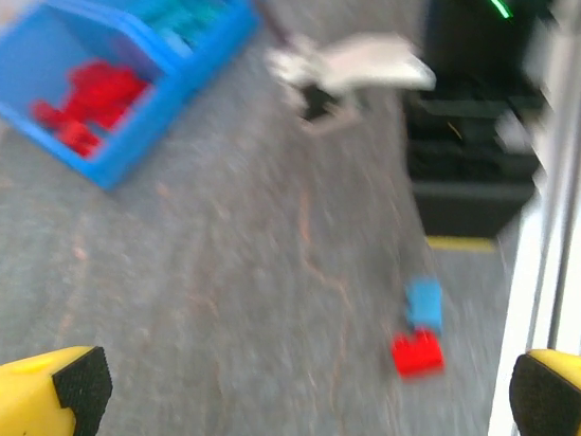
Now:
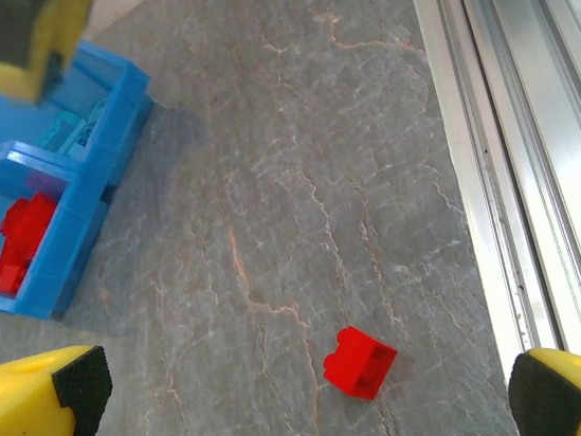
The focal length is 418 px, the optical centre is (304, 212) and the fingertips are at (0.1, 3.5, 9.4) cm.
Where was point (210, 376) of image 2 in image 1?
[250, 306]
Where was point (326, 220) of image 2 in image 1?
[396, 228]
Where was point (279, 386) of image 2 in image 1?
[310, 341]
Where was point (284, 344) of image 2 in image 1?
[324, 310]
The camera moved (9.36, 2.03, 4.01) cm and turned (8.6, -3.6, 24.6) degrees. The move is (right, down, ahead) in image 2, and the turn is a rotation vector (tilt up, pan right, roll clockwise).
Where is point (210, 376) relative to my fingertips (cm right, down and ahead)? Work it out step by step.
In image 1: (250, 306)
Lens distortion: small
With the camera's turn undone = (250, 306) rotated by (-8.6, 3.6, -24.6) degrees = (333, 382)
Shift in x = 333 - 210 = 123 px
Pixels from centre = 333 - 304 = 29 px
Depth = (focal length × move right - pixels from centre × move ahead) / shift = (418 × 9.36 - 29 × 4.01) / 123 = (3912.48 - 116.29) / 123 = 3796.19 / 123 = 30.9 cm
Right of the camera = (x - centre x) × depth / focal length = (210 - 304) × 30.9 / 418 = -6.9 cm
Down from the camera = (y - centre y) × depth / focal length = (376 - 212) × 30.9 / 418 = 12.1 cm
Offset = (right, down, depth) - fingertips = (-6.9, 12.1, 30.9) - (0.1, 3.5, 9.4) = (-7.0, 8.6, 21.5) cm
Between the fingers? no
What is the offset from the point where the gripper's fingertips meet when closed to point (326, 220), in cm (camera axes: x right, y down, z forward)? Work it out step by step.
In image 1: (396, 228)
Lens distortion: small
With the camera's turn undone = (396, 228) rotated by (-8.6, 3.6, -24.6) degrees = (436, 244)
Shift in x = 436 - 326 = 110 px
Pixels from centre = 436 - 304 = 132 px
Depth = (focal length × move right - pixels from centre × move ahead) / shift = (418 × 9.36 - 132 × 4.01) / 110 = (3912.48 - 529.32) / 110 = 3383.16 / 110 = 30.8 cm
Right of the camera = (x - centre x) × depth / focal length = (326 - 304) × 30.8 / 418 = 1.6 cm
Down from the camera = (y - centre y) × depth / focal length = (220 - 212) × 30.8 / 418 = 0.6 cm
Offset = (right, down, depth) - fingertips = (1.6, 0.6, 30.8) - (0.1, 3.5, 9.4) = (1.5, -2.9, 21.4) cm
Between the fingers? no
